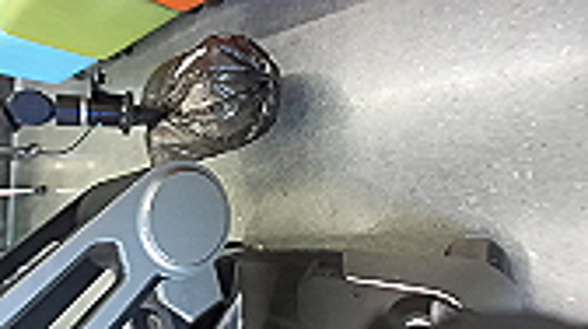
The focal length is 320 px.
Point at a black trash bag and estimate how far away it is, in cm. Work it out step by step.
Pixel: (211, 89)
Endpoints: (165, 111), (278, 73)
Size in the image = √((278 - 165)² + (111 - 73)²) = 119 px
Actual size ≈ 25.2 cm
Depth = focal length × actual size / size in the image = 320 × 25.2 / 119 = 67.8 cm
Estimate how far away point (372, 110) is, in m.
0.67
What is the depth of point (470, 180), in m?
0.55
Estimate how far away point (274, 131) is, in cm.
83.2
